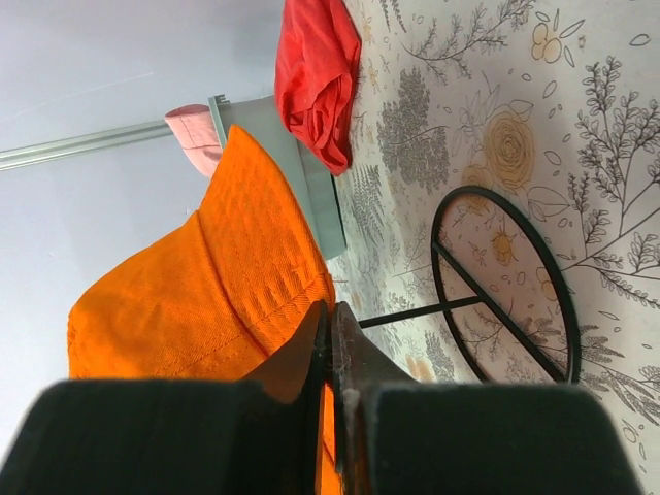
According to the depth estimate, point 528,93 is seven inches from the camera.
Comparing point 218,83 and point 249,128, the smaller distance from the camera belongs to point 249,128.
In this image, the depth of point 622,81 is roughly five inches.
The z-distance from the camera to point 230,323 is seven inches.
